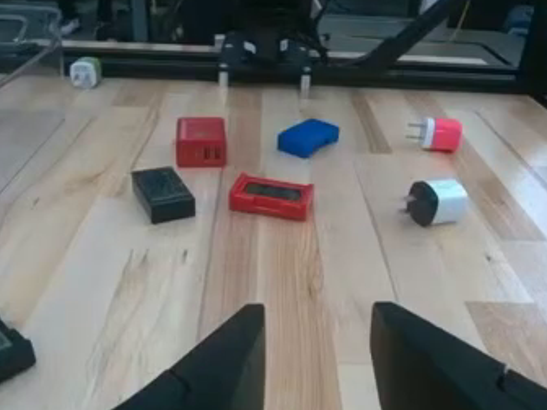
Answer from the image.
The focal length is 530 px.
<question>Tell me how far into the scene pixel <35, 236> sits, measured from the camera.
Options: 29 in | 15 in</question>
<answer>15 in</answer>
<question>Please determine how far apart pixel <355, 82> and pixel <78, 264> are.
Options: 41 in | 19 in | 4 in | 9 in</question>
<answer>19 in</answer>
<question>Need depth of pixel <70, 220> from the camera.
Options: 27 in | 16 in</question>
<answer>16 in</answer>
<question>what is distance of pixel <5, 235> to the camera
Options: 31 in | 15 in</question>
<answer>15 in</answer>
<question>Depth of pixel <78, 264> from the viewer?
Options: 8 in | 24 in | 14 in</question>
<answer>14 in</answer>
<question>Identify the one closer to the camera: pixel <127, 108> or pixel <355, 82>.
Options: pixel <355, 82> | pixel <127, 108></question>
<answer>pixel <127, 108></answer>
